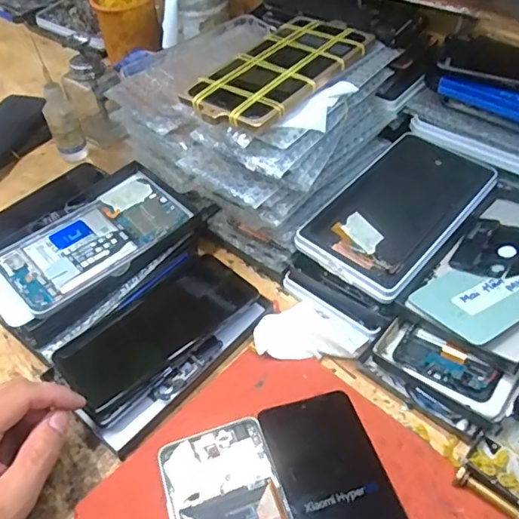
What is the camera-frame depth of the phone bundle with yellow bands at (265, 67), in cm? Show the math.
Edge pixels: (208, 117), (349, 27)
Actual size across the view ≈ 13.8 cm
Size in the image = √((349 - 208)² + (117 - 27)²) = 167 px
Focal length ≈ 520 px
Depth = focal length × actual size / size in the image = 520 × 13.8 / 167 = 43.0 cm
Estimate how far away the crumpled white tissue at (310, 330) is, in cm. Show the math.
Edge pixels: (253, 342), (368, 339)
Actual size across the view ≈ 9.6 cm
Size in the image = √((368 - 253)² + (342 - 339)²) = 115 px
Depth = focal length × actual size / size in the image = 520 × 9.6 / 115 = 43.4 cm
